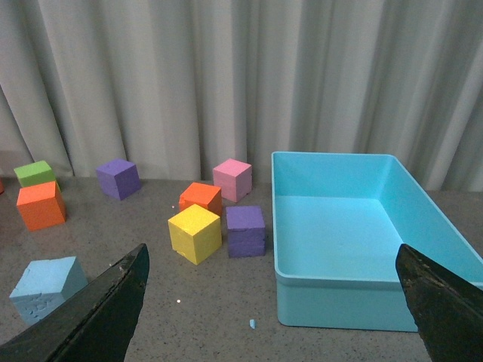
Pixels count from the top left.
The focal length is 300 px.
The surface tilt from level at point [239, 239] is 87 deg.
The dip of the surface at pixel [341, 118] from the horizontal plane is 89 deg.
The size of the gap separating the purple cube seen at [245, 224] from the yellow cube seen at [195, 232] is 1.0 cm.
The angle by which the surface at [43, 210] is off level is 88 deg.
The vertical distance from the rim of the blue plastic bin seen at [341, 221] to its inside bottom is 9.6 cm.
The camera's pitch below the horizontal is 29 deg.
